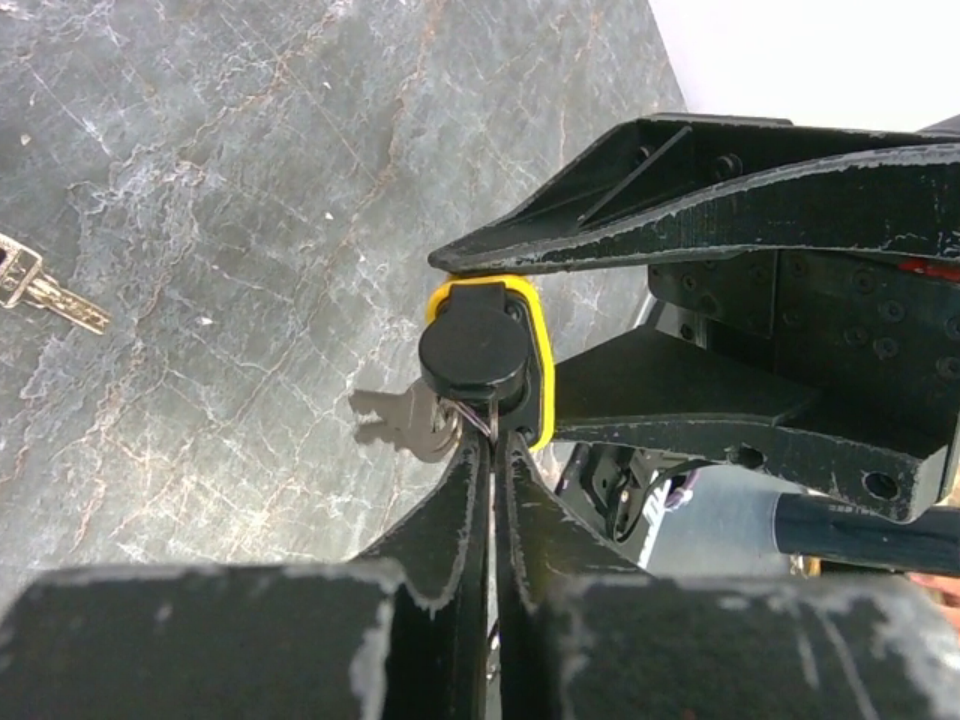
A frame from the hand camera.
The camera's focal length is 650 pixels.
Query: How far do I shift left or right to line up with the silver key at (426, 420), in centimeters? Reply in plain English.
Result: With respect to the gripper tips, the lateral displacement of the silver key at (426, 420) is 1.6 cm left.
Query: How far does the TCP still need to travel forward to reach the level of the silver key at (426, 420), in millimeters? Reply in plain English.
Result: For the fingertips to be even with the silver key at (426, 420), the arm must advance 7 mm.
